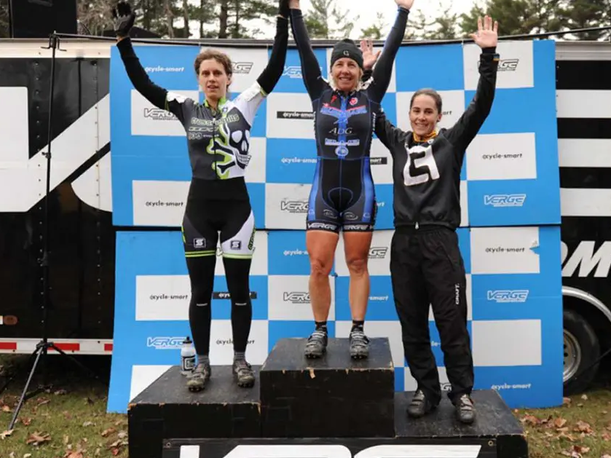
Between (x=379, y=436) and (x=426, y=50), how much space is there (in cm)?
299

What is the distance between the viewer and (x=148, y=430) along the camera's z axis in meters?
2.89

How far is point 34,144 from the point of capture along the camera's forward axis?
429 cm

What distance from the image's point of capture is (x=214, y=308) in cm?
425

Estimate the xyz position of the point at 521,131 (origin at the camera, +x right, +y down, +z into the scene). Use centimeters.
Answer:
(176, -80, 389)

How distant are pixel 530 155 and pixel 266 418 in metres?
2.81

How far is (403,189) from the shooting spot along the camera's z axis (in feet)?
9.75

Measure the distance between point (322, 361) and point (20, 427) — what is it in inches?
98.7

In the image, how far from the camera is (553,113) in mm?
3793

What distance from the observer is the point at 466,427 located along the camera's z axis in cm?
273

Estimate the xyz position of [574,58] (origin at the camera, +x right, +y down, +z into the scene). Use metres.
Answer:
(2.18, -1.38, 3.81)

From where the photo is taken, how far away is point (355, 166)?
3.02 metres

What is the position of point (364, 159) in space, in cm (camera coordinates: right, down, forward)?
(37, -44, 306)

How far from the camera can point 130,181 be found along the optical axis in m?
4.19

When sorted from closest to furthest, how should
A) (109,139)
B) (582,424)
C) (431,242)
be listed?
(431,242) → (582,424) → (109,139)

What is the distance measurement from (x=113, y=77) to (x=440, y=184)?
112 inches

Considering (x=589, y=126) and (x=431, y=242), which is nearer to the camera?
(x=431, y=242)

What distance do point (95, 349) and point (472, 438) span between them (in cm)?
315

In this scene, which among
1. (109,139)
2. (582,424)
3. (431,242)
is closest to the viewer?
(431,242)

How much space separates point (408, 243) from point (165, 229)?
2.22 m

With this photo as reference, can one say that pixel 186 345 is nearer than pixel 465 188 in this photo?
Yes

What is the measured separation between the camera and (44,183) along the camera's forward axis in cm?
429

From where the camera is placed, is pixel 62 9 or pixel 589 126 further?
pixel 62 9
